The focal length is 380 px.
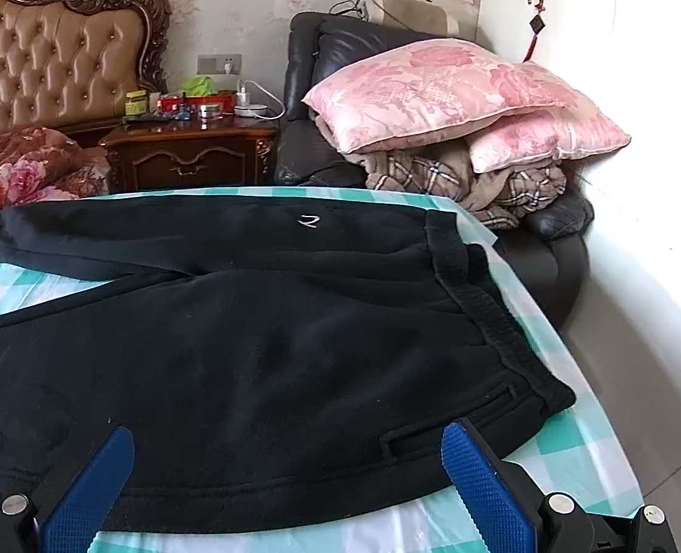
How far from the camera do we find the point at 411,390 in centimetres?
27.9

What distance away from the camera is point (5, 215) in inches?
19.28

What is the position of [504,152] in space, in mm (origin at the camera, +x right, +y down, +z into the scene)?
(404, -309, 829)

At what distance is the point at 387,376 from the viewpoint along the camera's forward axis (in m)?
0.289

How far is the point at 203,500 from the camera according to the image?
192 millimetres

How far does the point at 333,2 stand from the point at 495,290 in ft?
4.753

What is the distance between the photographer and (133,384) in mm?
258

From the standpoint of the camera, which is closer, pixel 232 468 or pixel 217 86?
pixel 232 468

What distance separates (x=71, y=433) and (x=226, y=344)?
5.91 inches

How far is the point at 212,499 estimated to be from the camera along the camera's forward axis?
194 mm

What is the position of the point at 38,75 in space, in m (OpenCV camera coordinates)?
(-1.204, -0.914, 1.039)

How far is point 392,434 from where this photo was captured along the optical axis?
0.806 feet

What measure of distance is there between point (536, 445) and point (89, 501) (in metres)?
0.312

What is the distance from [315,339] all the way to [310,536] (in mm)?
162

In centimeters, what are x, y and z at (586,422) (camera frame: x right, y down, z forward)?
(24.0, 12.7, 28.4)

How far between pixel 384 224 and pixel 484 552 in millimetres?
397

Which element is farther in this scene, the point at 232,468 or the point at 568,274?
the point at 568,274

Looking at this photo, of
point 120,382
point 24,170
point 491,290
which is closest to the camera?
point 120,382

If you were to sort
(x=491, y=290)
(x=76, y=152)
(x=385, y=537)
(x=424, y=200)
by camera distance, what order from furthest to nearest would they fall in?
(x=76, y=152) > (x=424, y=200) > (x=491, y=290) > (x=385, y=537)

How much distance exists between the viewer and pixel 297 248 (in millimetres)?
442

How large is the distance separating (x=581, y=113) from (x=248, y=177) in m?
1.050

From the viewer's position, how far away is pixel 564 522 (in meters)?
0.058

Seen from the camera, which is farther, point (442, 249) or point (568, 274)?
point (568, 274)
